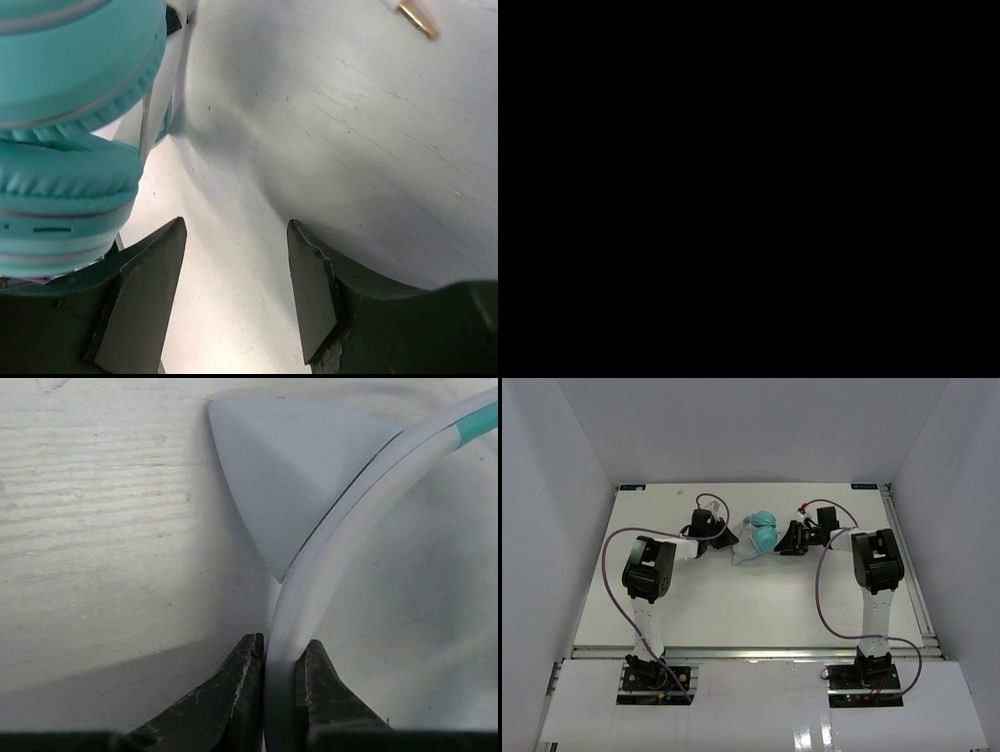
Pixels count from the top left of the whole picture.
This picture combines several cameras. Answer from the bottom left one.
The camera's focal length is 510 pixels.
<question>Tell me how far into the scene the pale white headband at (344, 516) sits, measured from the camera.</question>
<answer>4.5 inches</answer>
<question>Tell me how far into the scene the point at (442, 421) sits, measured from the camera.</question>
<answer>4.6 inches</answer>
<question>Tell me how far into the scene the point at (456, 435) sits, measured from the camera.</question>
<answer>4.5 inches</answer>
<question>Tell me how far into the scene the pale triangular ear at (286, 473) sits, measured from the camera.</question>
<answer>4.8 inches</answer>
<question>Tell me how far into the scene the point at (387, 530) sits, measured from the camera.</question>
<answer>7.1 inches</answer>
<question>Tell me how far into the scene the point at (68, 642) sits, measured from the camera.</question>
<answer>4.9 inches</answer>
